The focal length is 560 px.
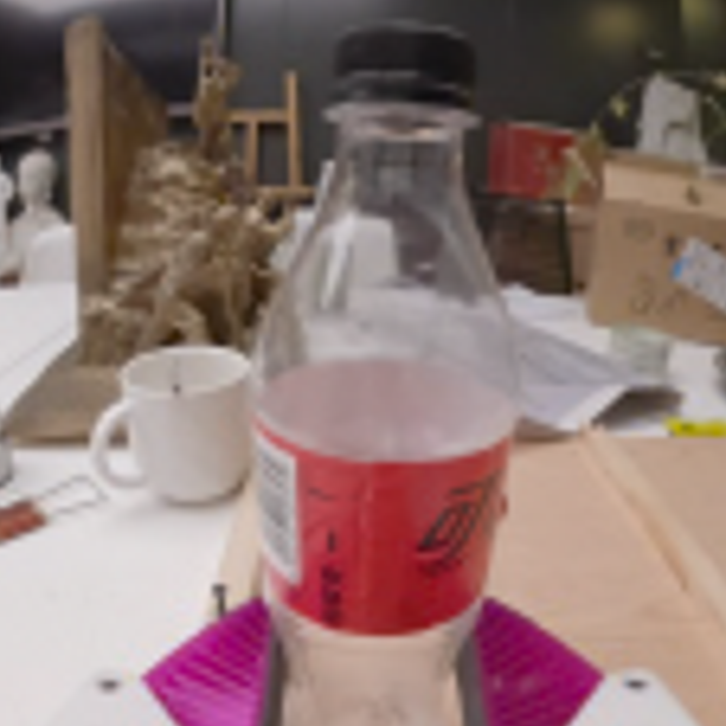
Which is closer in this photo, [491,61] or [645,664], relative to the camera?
[645,664]

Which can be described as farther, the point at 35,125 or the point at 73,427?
the point at 35,125

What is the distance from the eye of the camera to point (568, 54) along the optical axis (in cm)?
226.2

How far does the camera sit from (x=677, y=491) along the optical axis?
391 mm

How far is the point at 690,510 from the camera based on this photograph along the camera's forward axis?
36.5 cm

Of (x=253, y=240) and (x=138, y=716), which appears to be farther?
(x=253, y=240)

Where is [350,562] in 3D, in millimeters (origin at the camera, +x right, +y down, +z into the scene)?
(-2, 36, 97)

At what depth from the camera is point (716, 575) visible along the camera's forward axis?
0.876 ft

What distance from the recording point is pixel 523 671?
0.10 m

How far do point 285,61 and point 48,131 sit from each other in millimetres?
1123

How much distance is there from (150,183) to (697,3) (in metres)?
3.48

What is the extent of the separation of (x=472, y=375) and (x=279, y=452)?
36 mm

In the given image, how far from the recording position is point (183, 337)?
51.2cm

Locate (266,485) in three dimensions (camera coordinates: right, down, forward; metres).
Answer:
(-0.018, 0.023, 0.103)

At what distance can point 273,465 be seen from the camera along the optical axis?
99 millimetres

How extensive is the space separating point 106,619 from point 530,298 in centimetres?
94.7

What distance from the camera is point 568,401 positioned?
0.52 m

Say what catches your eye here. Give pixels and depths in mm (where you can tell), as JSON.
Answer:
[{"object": "cluttered white table", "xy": [41, 600], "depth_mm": 258}, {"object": "water bottle", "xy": [382, 407]}]
